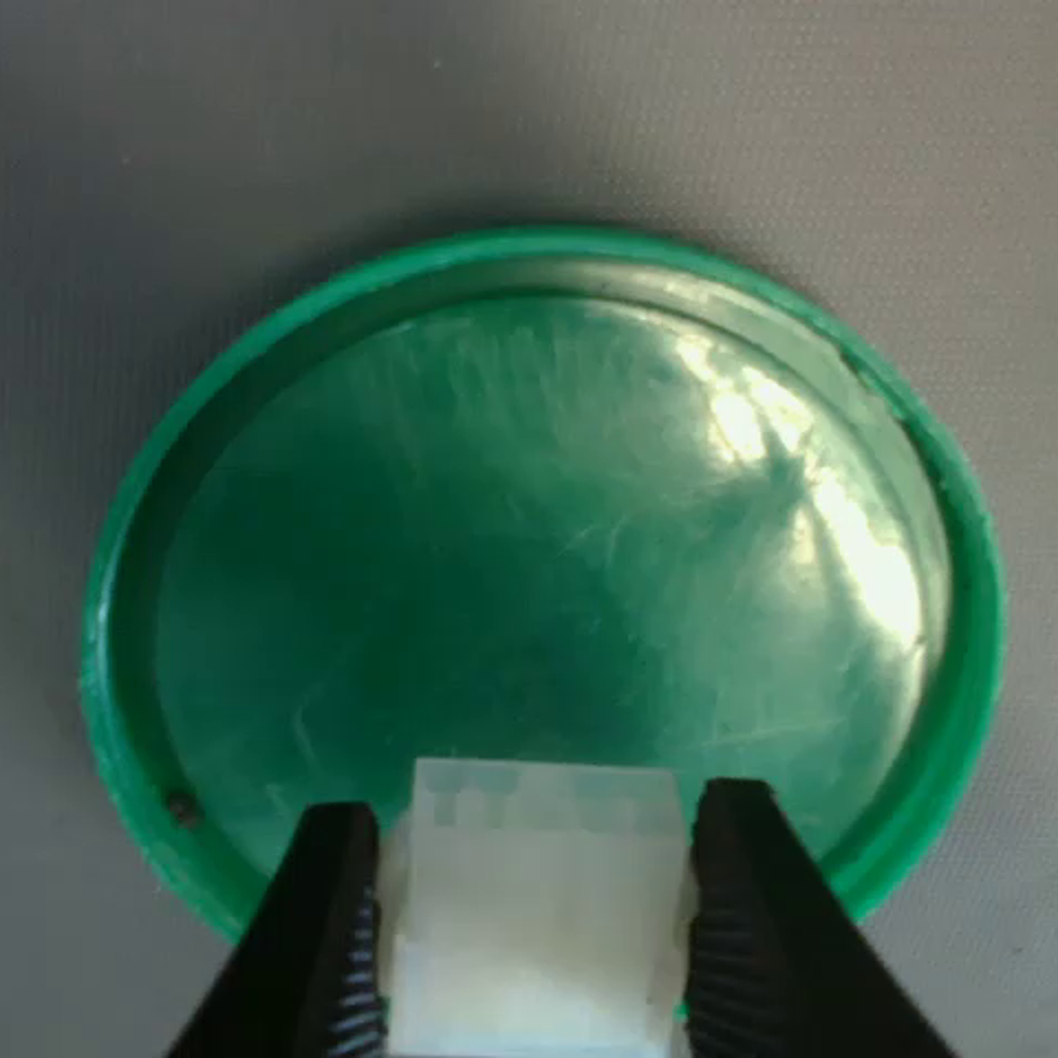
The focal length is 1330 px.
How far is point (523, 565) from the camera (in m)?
0.14
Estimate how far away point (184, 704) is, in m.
0.15
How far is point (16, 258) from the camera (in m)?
0.13
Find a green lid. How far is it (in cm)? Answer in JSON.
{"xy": [530, 494], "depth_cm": 13.8}
